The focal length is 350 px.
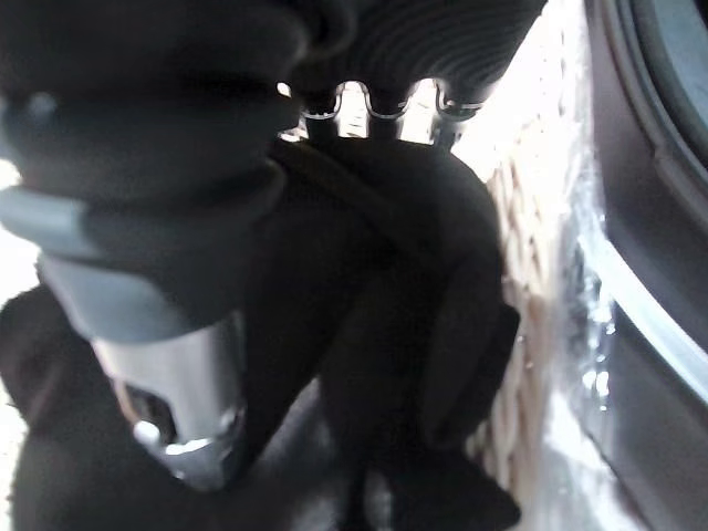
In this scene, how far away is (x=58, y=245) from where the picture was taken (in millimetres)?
68

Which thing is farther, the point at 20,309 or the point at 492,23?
the point at 20,309

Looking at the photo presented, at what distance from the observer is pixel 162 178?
63mm

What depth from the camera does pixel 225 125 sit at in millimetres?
63

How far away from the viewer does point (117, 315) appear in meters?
0.081

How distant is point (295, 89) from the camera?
12.4 centimetres

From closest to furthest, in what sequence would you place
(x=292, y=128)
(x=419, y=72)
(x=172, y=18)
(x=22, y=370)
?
(x=172, y=18) → (x=292, y=128) → (x=419, y=72) → (x=22, y=370)

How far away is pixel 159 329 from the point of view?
84 millimetres

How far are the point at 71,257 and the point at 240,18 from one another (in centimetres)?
5.5

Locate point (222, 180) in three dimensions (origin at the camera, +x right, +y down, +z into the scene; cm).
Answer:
(-2.3, -2.0, 7.0)

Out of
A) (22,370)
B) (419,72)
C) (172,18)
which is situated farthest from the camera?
(22,370)

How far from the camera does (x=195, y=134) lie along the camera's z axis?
0.060 meters

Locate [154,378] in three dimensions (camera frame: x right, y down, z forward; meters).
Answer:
(-0.048, 0.025, 0.091)

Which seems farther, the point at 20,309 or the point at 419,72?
the point at 20,309

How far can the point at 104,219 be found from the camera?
2.58 inches

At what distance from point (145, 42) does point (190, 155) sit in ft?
0.056

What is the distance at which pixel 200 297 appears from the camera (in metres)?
0.083

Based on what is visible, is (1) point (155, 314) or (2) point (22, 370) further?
(2) point (22, 370)

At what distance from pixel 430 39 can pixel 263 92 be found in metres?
0.057

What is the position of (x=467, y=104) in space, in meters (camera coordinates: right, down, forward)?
(0.045, -0.062, 0.122)
